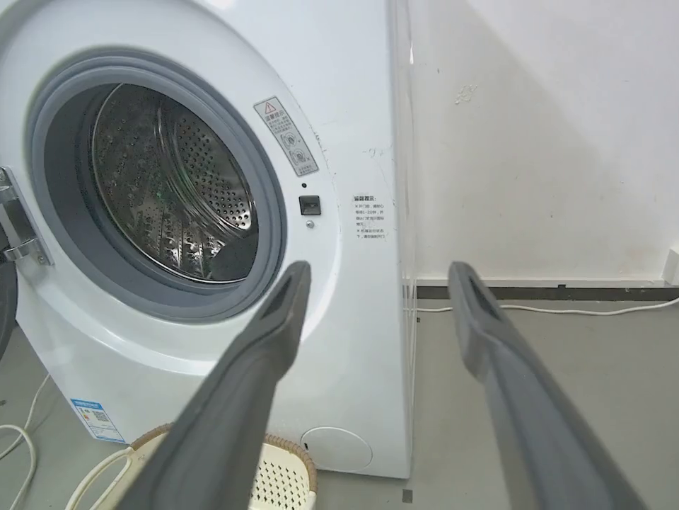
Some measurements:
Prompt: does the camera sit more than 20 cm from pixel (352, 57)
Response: yep

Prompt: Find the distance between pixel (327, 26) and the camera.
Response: about 28.3 cm

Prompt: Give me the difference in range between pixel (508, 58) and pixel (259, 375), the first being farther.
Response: about 62.3 cm

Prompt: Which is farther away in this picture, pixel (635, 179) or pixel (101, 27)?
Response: pixel (635, 179)

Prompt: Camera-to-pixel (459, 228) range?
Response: about 88.5 cm

